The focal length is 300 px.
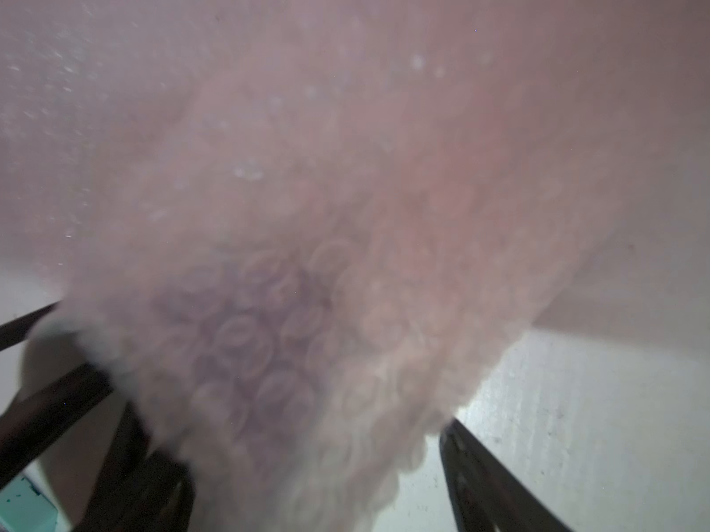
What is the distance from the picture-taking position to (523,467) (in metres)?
0.14

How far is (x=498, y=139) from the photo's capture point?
4.44 inches

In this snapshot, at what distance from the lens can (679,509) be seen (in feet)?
0.41

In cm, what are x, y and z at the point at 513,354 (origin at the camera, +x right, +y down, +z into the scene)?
(6.3, 3.3, 12.8)

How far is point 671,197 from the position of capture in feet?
0.35

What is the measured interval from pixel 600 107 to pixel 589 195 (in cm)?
2.6

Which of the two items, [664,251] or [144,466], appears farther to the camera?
[664,251]

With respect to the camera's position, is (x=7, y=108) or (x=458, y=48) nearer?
(x=458, y=48)

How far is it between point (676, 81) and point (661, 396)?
98mm

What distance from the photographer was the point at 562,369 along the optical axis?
12.5 centimetres

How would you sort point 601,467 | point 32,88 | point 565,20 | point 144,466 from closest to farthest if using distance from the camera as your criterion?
1. point 144,466
2. point 565,20
3. point 601,467
4. point 32,88

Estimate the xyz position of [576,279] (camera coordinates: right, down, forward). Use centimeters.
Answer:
(8.0, 0.5, 11.7)

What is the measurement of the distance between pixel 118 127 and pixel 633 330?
0.831 feet

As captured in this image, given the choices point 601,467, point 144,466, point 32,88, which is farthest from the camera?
point 32,88

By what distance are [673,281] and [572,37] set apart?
8.2 cm

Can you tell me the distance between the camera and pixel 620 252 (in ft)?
0.37

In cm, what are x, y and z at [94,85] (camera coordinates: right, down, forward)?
(-14.8, -9.6, 15.5)

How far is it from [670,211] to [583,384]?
0.206 ft

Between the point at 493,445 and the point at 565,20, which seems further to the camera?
the point at 493,445

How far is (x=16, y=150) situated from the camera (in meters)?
0.18

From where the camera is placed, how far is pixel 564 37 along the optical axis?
104mm

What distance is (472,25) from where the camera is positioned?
0.11 meters

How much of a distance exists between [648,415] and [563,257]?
0.208 ft
